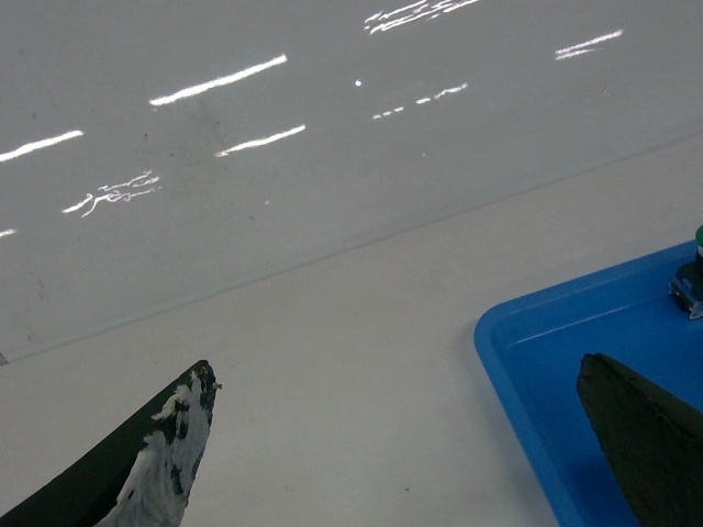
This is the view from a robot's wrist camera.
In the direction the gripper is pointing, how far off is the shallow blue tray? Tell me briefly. Approximately 8.9 inches.
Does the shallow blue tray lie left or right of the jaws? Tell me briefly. Right, judging by the image.
